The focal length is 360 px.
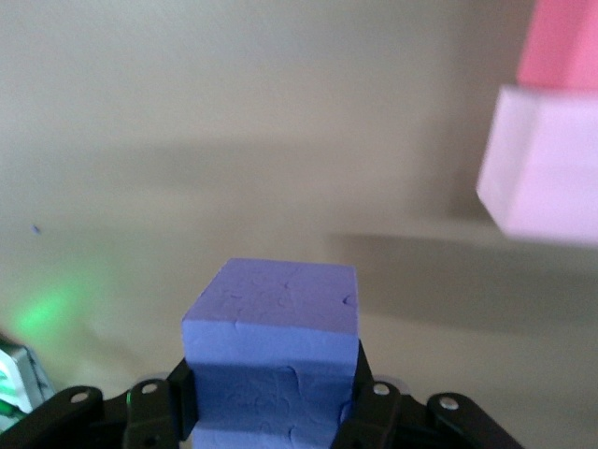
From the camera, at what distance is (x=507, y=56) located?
184mm

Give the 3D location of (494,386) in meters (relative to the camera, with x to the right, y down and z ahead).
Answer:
(0.148, 0.122, 0.276)

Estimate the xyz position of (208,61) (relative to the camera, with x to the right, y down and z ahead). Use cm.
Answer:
(-5.6, -10.0, 21.6)

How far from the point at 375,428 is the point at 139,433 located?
0.188 ft

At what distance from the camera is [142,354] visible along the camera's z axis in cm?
35.2

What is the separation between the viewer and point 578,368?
0.831 ft

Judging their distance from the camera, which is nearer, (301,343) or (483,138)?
(301,343)

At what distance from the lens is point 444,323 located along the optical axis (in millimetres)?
261

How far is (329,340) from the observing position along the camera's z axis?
0.375ft

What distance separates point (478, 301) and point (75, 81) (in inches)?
12.23

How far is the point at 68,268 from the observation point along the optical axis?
0.321 meters

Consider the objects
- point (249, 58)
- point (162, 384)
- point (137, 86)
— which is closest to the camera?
point (162, 384)

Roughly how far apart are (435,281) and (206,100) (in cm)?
19.2

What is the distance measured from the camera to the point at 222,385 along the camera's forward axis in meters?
0.122

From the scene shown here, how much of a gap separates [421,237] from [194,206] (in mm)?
160

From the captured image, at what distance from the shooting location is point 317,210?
24.4 centimetres

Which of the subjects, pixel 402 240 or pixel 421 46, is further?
pixel 402 240

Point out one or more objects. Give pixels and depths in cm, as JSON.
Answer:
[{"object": "purple block", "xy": [272, 351], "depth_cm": 11.7}]
